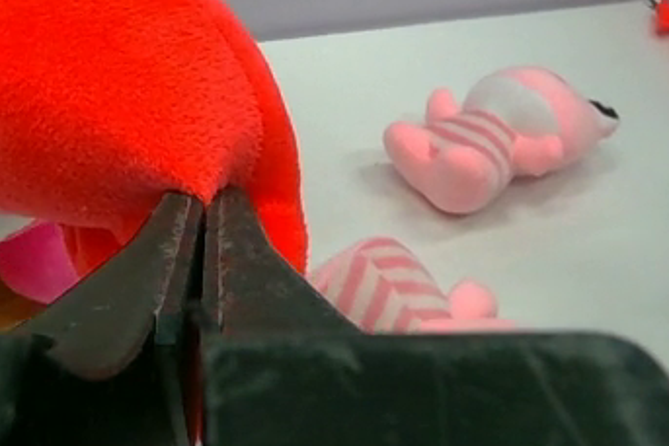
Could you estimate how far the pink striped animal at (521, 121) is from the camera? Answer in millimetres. I'd estimate 604 millimetres.
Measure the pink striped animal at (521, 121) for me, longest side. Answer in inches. I'd say 6.2 inches.
